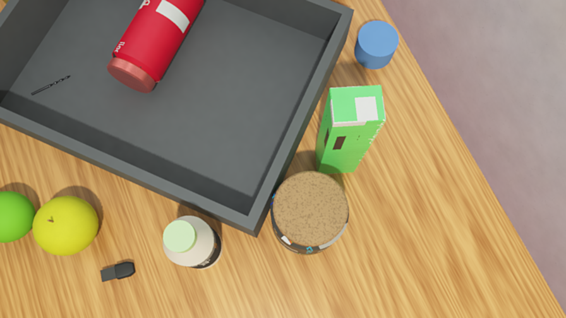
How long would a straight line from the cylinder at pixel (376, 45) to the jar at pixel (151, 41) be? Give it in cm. 28.7
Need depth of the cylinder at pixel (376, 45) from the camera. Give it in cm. 58.8
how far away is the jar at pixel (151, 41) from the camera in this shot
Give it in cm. 55.5
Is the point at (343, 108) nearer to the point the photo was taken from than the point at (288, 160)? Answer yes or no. yes
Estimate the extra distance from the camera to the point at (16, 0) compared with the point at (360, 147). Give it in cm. 8.6
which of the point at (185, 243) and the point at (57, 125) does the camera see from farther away point at (57, 125)
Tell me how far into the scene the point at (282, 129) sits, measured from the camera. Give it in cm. 59.0
